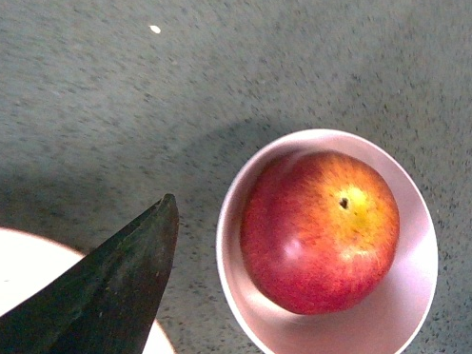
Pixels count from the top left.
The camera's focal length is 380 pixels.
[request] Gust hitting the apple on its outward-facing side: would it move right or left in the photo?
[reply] Left
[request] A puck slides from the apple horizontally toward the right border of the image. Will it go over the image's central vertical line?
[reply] No
